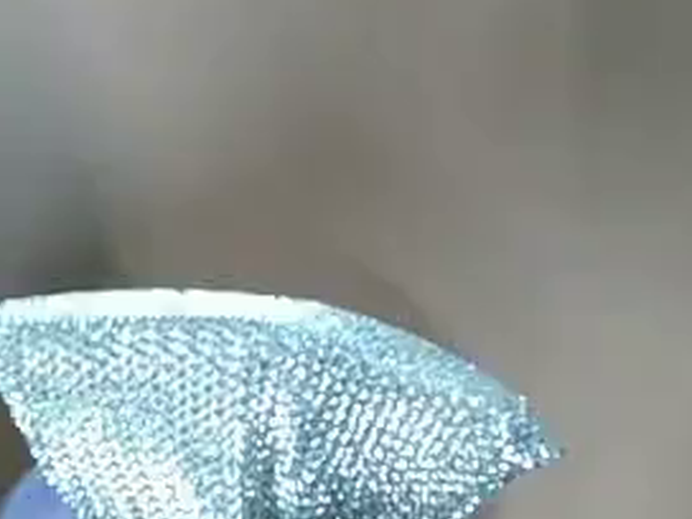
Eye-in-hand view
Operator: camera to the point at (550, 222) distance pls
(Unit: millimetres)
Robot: around 300 millimetres
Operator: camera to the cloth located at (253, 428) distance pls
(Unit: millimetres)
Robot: around 148 millimetres
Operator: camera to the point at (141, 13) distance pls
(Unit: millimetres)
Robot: around 308 millimetres
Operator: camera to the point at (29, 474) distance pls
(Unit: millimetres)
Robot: around 372 millimetres
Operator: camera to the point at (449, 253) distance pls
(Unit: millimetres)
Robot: around 310 millimetres
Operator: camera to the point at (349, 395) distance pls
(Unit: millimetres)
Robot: around 146 millimetres
